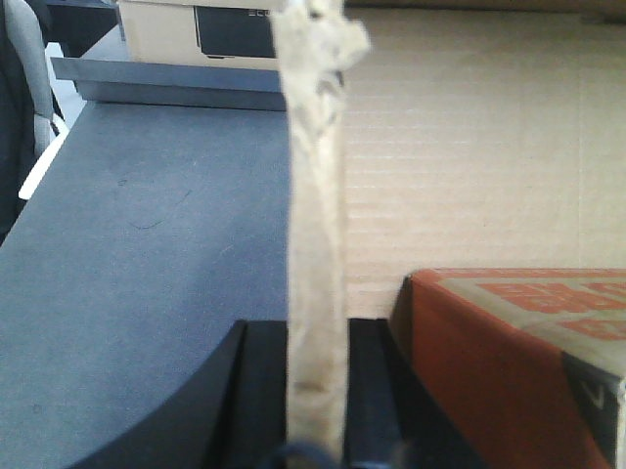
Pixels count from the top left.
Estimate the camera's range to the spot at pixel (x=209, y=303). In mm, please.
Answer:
567 millimetres
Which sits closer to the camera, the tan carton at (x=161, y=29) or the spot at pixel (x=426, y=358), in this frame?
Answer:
the spot at pixel (x=426, y=358)
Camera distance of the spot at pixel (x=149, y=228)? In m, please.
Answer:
0.652 metres
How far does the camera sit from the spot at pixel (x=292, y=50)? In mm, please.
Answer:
74 millimetres
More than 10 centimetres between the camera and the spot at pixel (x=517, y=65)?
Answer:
yes
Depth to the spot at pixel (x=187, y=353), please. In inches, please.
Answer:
20.4 inches
